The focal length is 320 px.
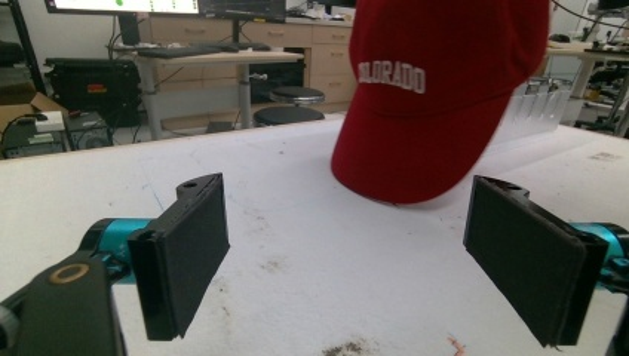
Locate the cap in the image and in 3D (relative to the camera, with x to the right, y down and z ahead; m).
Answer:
(430,89), at (0.089, -0.067, 0.245)

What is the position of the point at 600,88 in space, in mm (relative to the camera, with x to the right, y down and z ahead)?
(2745, -864, 3074)

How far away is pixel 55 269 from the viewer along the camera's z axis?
60 mm

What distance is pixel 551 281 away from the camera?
0.07 meters

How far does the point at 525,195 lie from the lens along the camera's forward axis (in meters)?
0.09

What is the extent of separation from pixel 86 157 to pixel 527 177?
1.542ft

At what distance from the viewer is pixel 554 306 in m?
0.07

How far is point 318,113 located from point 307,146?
1091 mm

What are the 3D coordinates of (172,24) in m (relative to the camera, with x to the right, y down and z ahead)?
(-0.969, -1.049, 2.183)

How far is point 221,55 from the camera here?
4.882 feet

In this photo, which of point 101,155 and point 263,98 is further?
point 263,98

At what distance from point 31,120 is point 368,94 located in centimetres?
155.9

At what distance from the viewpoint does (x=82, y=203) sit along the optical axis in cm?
25.3

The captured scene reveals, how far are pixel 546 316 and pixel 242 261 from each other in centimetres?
16.5

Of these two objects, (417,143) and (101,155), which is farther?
(101,155)

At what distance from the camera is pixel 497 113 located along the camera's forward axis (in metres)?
0.24

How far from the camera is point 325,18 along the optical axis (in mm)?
2922

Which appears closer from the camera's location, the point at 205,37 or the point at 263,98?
the point at 205,37
